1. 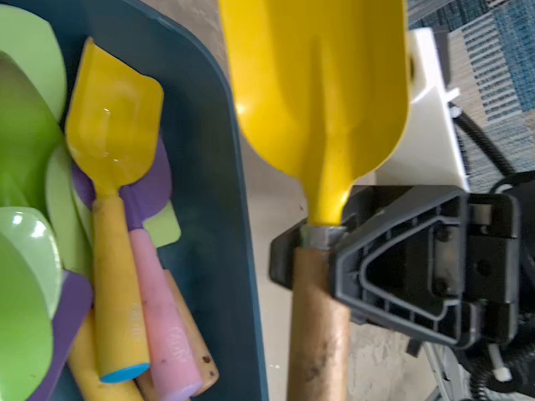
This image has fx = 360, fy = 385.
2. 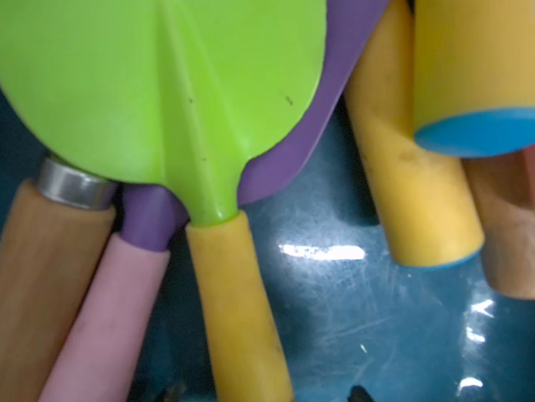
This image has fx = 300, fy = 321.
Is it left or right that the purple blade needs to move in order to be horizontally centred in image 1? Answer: right
